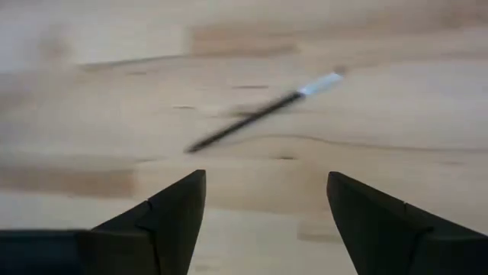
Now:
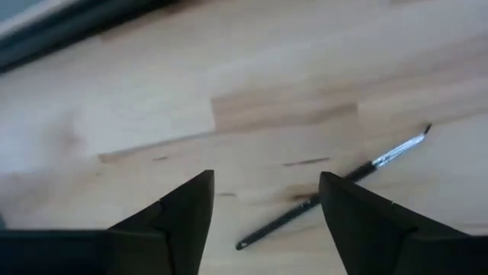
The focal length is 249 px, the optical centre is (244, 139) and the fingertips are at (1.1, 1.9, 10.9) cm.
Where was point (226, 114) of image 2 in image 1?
[197, 41]
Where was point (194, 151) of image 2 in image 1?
[167, 70]
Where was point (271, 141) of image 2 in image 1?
[227, 68]
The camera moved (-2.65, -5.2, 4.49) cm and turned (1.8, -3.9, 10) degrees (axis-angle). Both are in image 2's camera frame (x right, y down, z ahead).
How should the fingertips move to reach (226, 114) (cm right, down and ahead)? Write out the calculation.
Match in image 1: (197, 41)
Lens distortion: small
Without the rotation = (197, 41) rotated by (-1.8, 3.9, -10) degrees = (200, 59)
Parallax in y = 59 - 114 = -55 px
Pixels from centre = 59 - 139 = -80 px
Depth = (focal length * move down - pixels from centre * move ahead) / parallax = (249 * (-5.2) - (-80) * 4.49) / (-55) = (-1294.8 - (-359.2)) / (-55) = -935.6 / (-55) = 17.0 cm
Right of the camera = (x - centre x) * depth / focal length = (226 - 244) * 17.0 / 249 = -1.2 cm
Down from the camera = (y - centre y) * depth / focal length = (114 - 139) * 17.0 / 249 = -1.7 cm
Offset = (right, down, depth) - fingertips = (-1.2, -1.7, 17.0) - (1.1, 1.9, 10.9) = (-2.3, -3.6, 6.1) cm
If I closed now, would that point be between the fingertips? no
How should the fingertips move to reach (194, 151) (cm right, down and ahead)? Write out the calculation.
Match in image 1: (167, 70)
Lens distortion: small
Without the rotation = (167, 70) rotated by (-1.8, 3.9, -10) degrees = (176, 92)
Parallax in y = 92 - 151 = -59 px
Pixels from centre = 92 - 139 = -47 px
Depth = (focal length * move down - pixels from centre * move ahead) / parallax = (249 * (-5.2) - (-47) * 4.49) / (-59) = (-1294.8 - (-211.03)) / (-59) = -1083.77 / (-59) = 18.4 cm
Right of the camera = (x - centre x) * depth / focal length = (194 - 244) * 18.4 / 249 = -3.7 cm
Down from the camera = (y - centre y) * depth / focal length = (151 - 139) * 18.4 / 249 = 0.9 cm
Offset = (right, down, depth) - fingertips = (-3.7, 0.9, 18.4) - (1.1, 1.9, 10.9) = (-4.8, -1.0, 7.5) cm
If I closed now, would that point be between the fingertips? no
